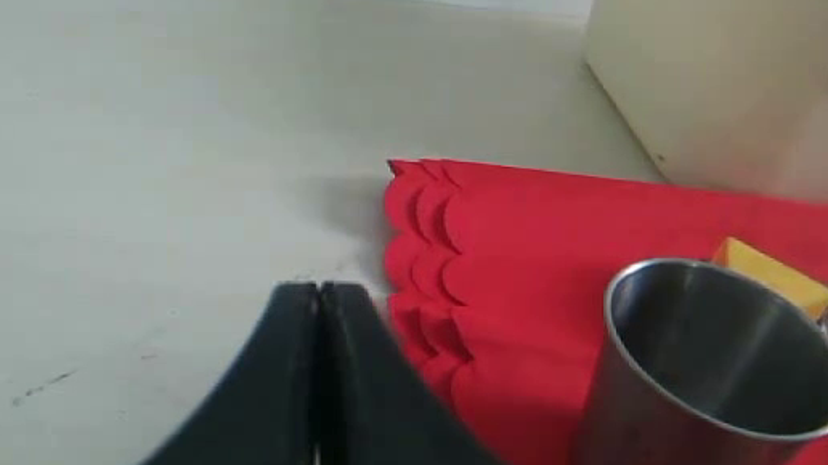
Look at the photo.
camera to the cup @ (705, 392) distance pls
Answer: 26.9 centimetres
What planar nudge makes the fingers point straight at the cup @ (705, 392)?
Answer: right: 12.9 centimetres, down: 10.6 centimetres
